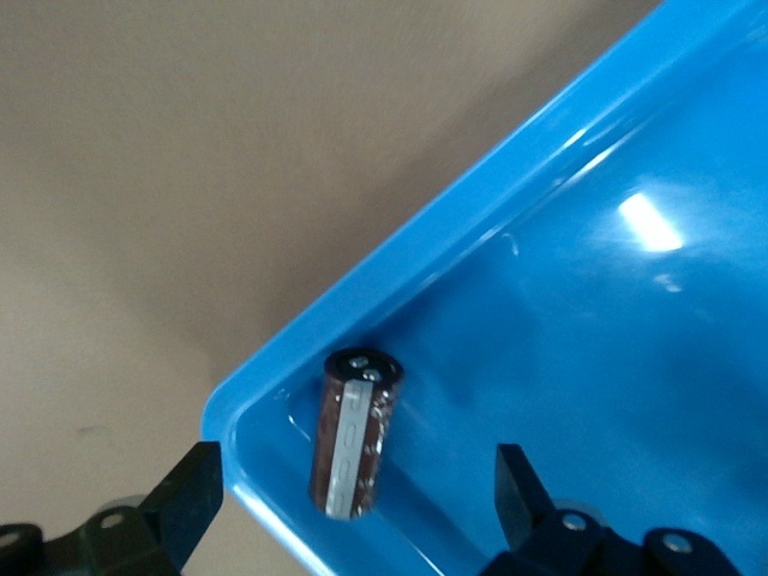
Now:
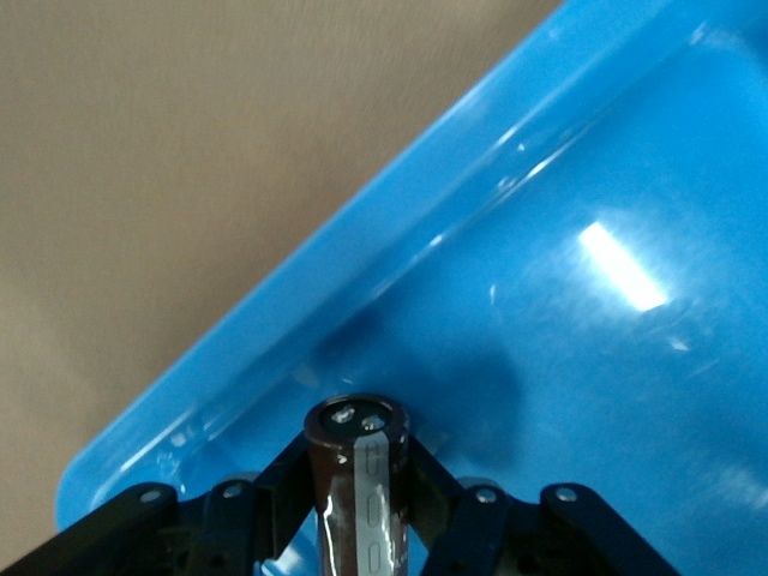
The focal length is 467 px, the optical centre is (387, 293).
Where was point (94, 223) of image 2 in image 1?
[226, 194]
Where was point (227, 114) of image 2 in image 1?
[343, 102]
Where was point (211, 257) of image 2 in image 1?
[324, 222]
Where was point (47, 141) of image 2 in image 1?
[190, 125]
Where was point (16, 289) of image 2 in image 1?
[158, 249]
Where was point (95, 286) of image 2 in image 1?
[224, 246]
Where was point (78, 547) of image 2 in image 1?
on the gripper
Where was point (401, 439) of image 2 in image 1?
on the gripper
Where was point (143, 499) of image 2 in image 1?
on the gripper
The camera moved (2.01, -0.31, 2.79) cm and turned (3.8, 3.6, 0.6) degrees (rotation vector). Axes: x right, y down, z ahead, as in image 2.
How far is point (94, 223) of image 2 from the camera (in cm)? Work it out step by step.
In image 1: (226, 194)
Lens distortion: small
Without the rotation = (226, 194) rotated by (-3.8, -3.6, -0.6) degrees = (194, 226)
Shift in x = 194 - 94 = 100 px
Pixels from centre = 194 - 387 = -193 px
Depth = (focal length * move right - pixels from centre * move ahead) / shift = (467 * 2.01 - (-193) * 2.79) / 100 = (938.67 - (-538.47)) / 100 = 1477.14 / 100 = 14.8 cm
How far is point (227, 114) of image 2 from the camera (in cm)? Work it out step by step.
In image 1: (343, 102)
Lens distortion: small
Without the rotation = (343, 102) rotated by (-3.8, -3.6, -0.6) degrees = (313, 137)
Shift in x = 313 - 227 = 86 px
Pixels from centre = 313 - 387 = -74 px
Depth = (focal length * move right - pixels from centre * move ahead) / shift = (467 * 2.01 - (-74) * 2.79) / 86 = (938.67 - (-206.46)) / 86 = 1145.13 / 86 = 13.3 cm
